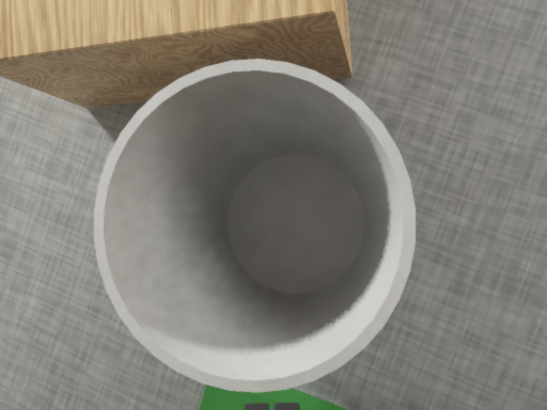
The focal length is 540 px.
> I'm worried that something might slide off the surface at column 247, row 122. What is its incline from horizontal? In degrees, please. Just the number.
80
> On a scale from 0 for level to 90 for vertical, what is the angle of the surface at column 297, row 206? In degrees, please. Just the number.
0
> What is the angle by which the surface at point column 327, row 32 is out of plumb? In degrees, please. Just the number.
0
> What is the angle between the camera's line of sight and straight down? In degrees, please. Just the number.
12
